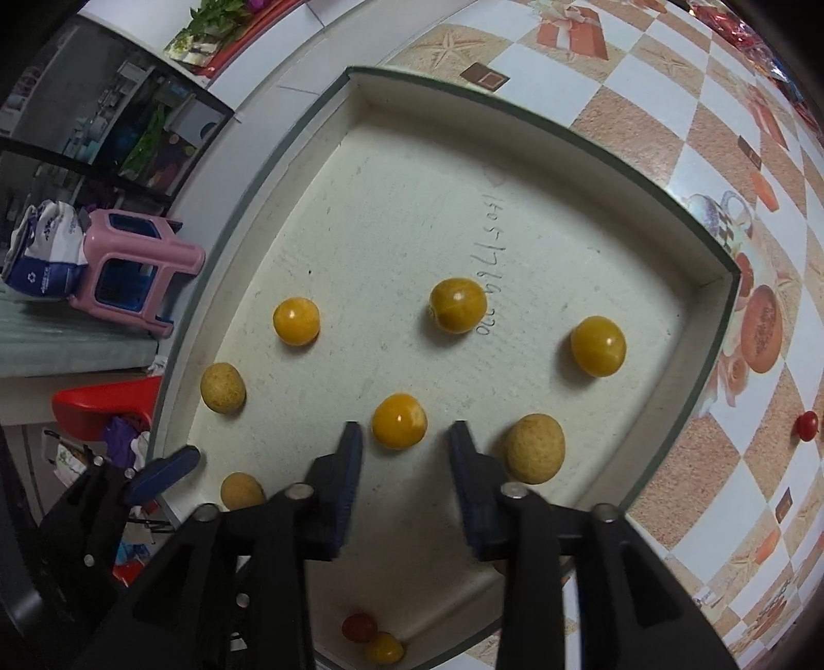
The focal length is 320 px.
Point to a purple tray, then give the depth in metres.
not in this picture
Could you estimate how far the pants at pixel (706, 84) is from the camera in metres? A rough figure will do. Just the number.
not in view
